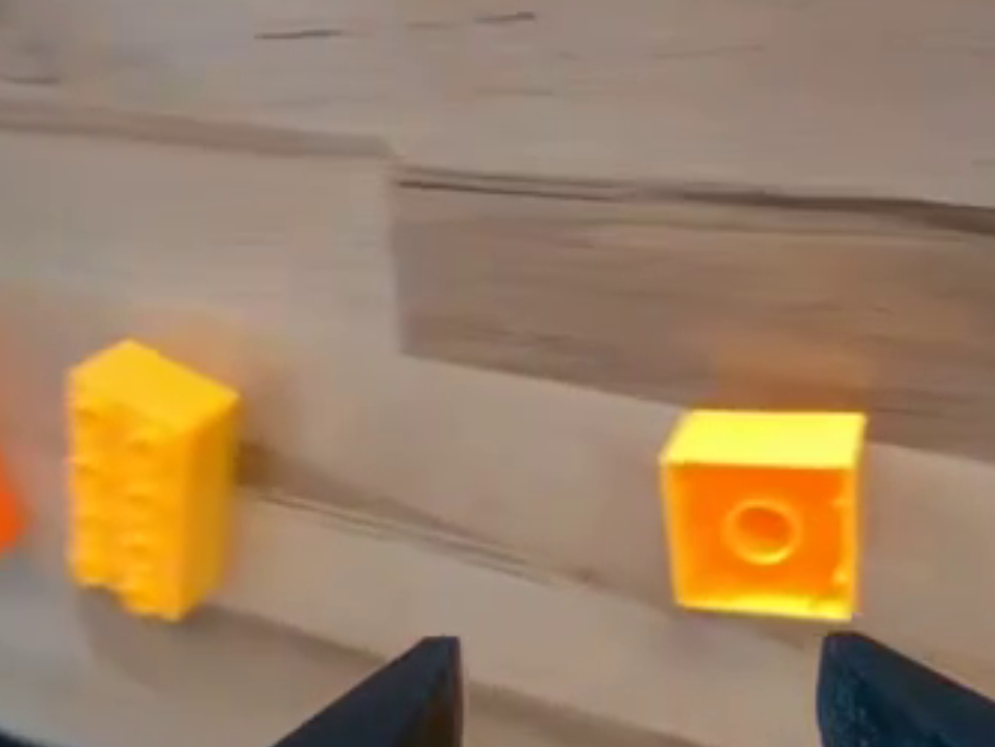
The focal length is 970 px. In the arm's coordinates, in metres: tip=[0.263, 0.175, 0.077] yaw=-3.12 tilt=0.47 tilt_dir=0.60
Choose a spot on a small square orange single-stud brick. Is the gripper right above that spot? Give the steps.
Small square orange single-stud brick: at (766, 512)
Where the gripper would land: (812, 353)
Error right in the picture ≈ 0.000 m
Error up in the picture ≈ -0.021 m
Picture right, in the arm's axes = (cos(yaw), sin(yaw)) = (cos(-3.12), sin(-3.12)) = (-1.000, -0.022)
Picture up, in the arm's axes = (-sin(yaw), cos(yaw)) = (0.022, -1.000)
Move = error right × picture right + error up × picture up = 0.000 × (-1.000, -0.022) + (-0.021) × (0.022, -1.000) = (0.000, 0.021) m
Goal = tip + move = (0.263, 0.175) + (0.000, 0.021) = (0.263, 0.196) m
Length of the move = √(0.000² + 0.021²) = 0.021 m
Lined up (within 0.02 m)? 0.021 ≥ 0.02, so no
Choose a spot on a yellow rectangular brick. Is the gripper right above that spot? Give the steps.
Yellow rectangular brick: at (147, 476)
Where the gripper would land: (812, 353)
Error right in the picture ≈ -0.139 m
Error up in the picture ≈ -0.044 m
Picture right, in the arm's axes = (cos(yaw), sin(yaw)) = (cos(-3.12), sin(-3.12)) = (-1.000, -0.022)
Picture up, in the arm's axes = (-sin(yaw), cos(yaw)) = (0.022, -1.000)
Move = error right × picture right + error up × picture up = -0.139 × (-1.000, -0.022) + (-0.044) × (0.022, -1.000) = (0.138, 0.047) m
Goal = tip + move = (0.263, 0.175) + (0.138, 0.047) = (0.401, 0.222) m
Length of the move = √(0.138² + 0.047²) = 0.146 m
Lined up (within 0.02 m)? 0.146 ≥ 0.02, so no
